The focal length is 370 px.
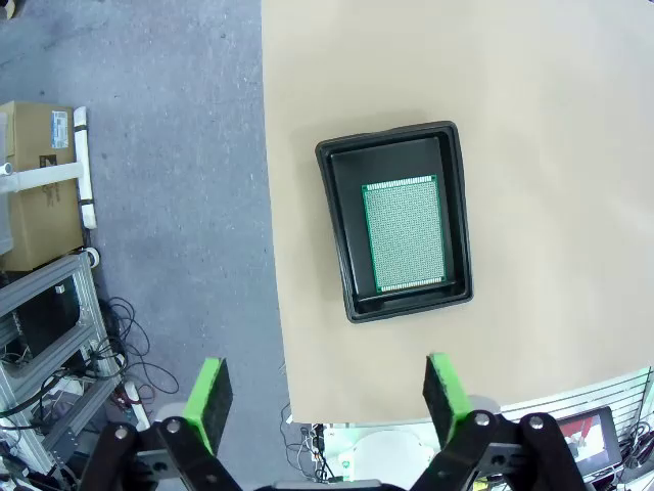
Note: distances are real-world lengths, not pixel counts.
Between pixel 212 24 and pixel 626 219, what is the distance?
4.365 feet

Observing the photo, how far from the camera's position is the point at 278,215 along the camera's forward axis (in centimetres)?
38.5

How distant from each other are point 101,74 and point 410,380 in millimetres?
1492

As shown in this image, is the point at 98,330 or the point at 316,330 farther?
the point at 98,330

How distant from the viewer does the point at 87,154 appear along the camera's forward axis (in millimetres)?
1213

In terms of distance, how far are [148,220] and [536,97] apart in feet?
4.395

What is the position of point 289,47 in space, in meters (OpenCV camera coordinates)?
(-0.039, -0.207, 0.337)

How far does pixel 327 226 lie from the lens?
0.388 m

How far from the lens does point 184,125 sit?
1.205 m

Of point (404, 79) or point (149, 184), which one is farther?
point (149, 184)

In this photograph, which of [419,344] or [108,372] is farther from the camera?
[108,372]

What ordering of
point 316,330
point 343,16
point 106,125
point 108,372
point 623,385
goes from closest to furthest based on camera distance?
point 343,16
point 316,330
point 623,385
point 106,125
point 108,372

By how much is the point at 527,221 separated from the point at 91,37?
1.619 metres

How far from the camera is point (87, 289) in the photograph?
1.233m

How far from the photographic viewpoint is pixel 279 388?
1.503m

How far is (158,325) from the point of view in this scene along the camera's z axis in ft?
4.704

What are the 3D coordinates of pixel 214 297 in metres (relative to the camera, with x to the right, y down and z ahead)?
(-0.444, 0.184, 1.388)

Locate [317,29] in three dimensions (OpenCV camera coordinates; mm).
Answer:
(-10, -226, 331)

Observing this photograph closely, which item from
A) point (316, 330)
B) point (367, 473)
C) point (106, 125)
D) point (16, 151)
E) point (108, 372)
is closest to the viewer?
point (316, 330)

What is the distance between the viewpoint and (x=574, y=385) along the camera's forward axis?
44.6 centimetres

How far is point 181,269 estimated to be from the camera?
4.461 ft

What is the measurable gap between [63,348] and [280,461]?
3.850ft

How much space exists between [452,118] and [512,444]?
1.120 feet
